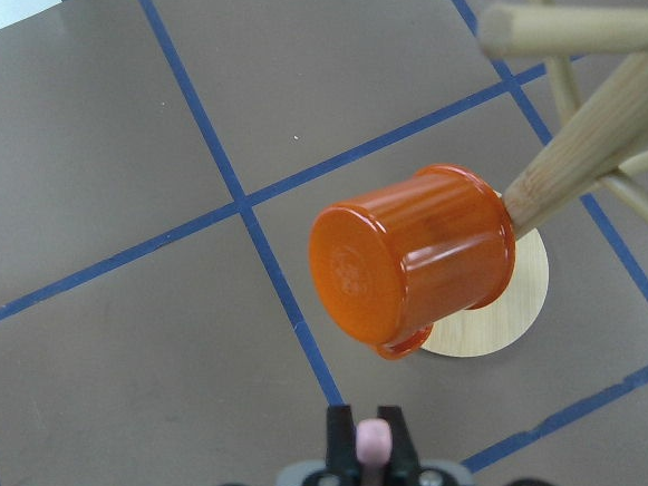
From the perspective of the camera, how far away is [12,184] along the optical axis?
407mm

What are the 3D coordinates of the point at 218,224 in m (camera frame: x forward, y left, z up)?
(0.393, 0.080, 0.014)

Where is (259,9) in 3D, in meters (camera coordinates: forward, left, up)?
(0.439, 0.054, 0.196)

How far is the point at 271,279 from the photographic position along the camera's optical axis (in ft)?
1.250

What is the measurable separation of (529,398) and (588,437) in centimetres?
4.5

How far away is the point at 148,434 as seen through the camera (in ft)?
1.170

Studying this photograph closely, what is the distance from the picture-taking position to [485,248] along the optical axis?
0.227 meters

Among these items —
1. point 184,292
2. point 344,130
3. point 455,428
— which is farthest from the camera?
point 344,130

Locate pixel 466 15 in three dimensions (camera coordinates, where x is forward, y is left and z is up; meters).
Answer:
(0.432, -0.118, 0.189)

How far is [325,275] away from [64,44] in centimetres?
34.6

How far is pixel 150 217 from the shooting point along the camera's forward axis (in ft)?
1.299

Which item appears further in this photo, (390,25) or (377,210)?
(390,25)

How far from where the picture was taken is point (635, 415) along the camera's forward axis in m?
0.349

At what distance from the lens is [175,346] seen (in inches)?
14.60

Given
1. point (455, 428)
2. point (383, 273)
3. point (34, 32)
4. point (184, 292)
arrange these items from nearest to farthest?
point (383, 273) < point (455, 428) < point (184, 292) < point (34, 32)

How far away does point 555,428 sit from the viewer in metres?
0.349

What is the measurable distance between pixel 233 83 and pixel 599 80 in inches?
11.51

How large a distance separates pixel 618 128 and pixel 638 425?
28.5 cm

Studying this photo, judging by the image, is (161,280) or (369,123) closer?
(161,280)

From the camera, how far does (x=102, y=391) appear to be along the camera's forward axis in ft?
1.196

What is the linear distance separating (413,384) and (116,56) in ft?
1.156

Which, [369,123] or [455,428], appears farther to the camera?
[369,123]

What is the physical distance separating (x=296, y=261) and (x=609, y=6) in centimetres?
33.5
